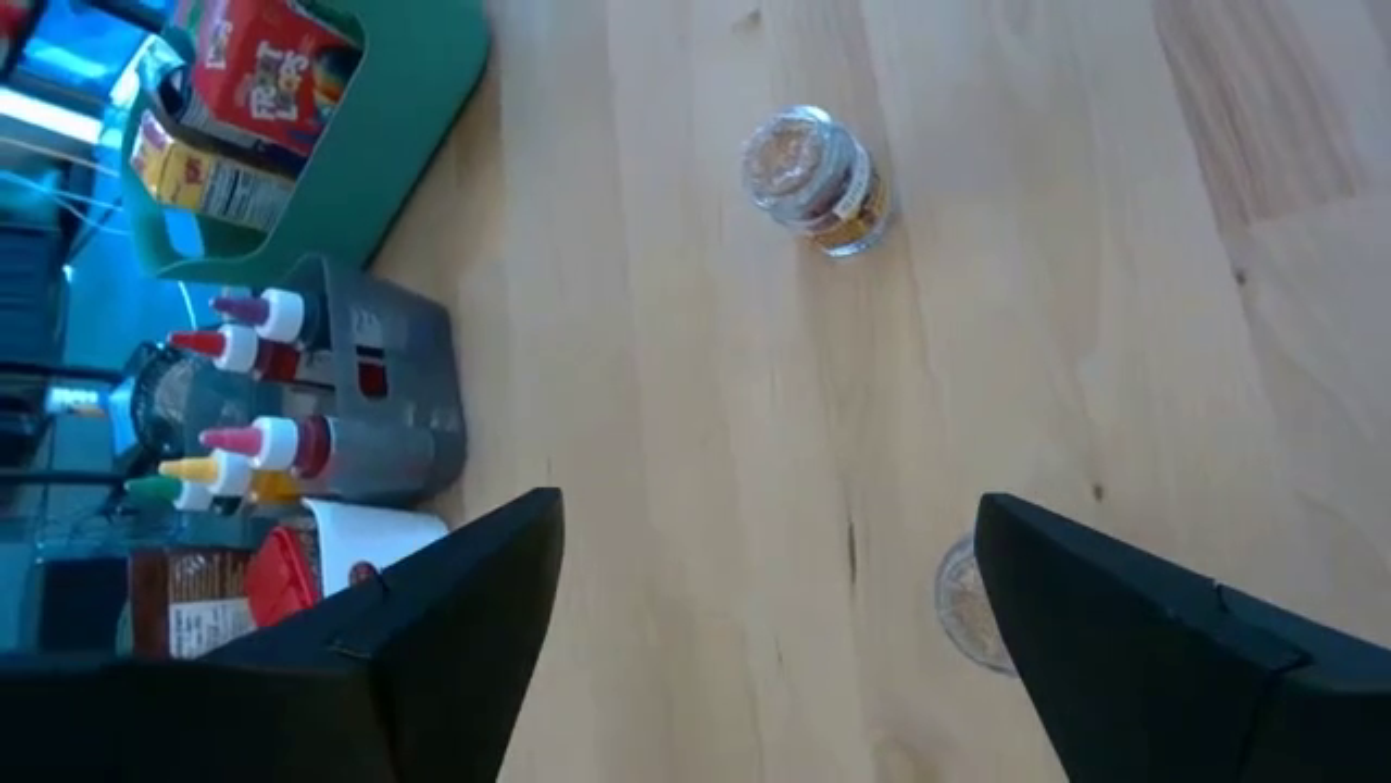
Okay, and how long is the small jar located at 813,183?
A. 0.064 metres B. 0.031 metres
A
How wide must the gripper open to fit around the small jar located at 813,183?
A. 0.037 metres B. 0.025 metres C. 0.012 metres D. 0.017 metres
A
